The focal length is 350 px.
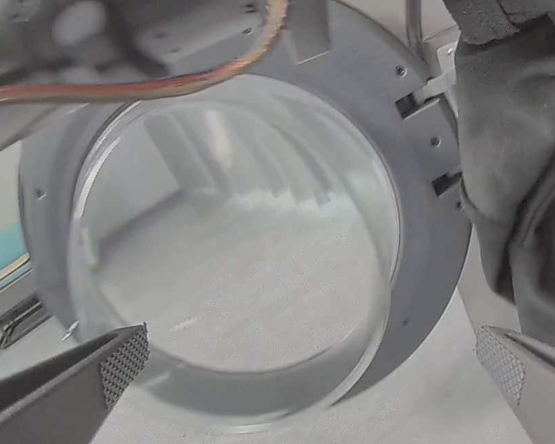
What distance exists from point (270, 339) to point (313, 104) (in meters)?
0.23

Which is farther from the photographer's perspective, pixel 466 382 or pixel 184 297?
pixel 466 382

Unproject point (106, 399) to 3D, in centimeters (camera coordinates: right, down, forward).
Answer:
(-4.5, 4.9, 8.8)

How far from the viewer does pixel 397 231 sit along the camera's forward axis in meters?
0.31

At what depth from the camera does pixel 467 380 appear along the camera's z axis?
0.55 m

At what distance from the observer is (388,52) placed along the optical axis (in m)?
0.25

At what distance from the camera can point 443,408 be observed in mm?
537

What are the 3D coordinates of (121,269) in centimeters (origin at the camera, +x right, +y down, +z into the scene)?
(-14.8, 4.9, 33.0)

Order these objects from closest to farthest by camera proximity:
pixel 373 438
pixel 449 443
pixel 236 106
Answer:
pixel 236 106, pixel 449 443, pixel 373 438

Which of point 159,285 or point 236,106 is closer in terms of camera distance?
point 236,106

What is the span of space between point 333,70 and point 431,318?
26.2cm

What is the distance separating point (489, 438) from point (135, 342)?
572 mm

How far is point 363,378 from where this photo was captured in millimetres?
371

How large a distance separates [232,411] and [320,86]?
0.984ft

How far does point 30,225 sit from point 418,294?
384 millimetres

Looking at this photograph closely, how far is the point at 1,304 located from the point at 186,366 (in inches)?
114.64

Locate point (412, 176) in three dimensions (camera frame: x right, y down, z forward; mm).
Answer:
(114, -37, 288)

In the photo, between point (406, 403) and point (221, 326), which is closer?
point (221, 326)

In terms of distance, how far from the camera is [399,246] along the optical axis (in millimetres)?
313

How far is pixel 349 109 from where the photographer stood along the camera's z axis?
0.885 ft

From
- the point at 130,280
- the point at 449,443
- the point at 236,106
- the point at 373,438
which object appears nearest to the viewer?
the point at 236,106

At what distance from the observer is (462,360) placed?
1.939 feet

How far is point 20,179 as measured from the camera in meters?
0.30
